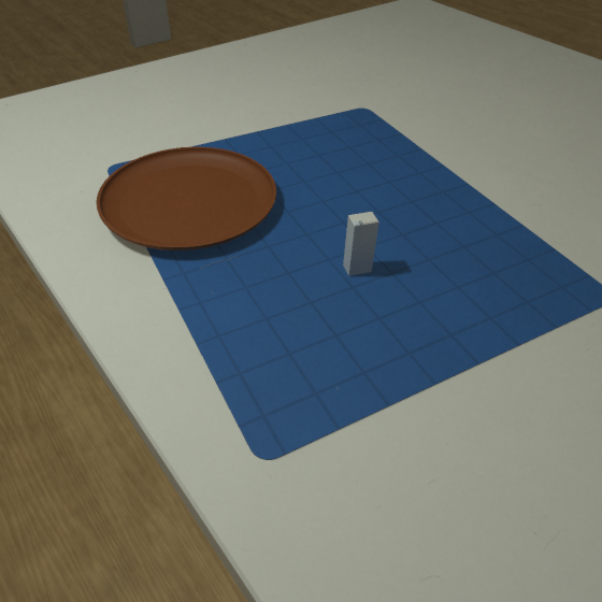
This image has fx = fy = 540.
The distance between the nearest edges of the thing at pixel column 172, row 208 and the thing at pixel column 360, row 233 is 79 mm.
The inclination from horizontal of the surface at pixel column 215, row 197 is 0 deg.
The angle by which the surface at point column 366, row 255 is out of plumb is 0 deg.
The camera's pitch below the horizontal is 45 deg.
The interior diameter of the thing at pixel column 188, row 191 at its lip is 153 mm.
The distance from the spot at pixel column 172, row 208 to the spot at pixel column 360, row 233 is 183 mm.
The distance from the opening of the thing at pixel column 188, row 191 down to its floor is 11 mm.
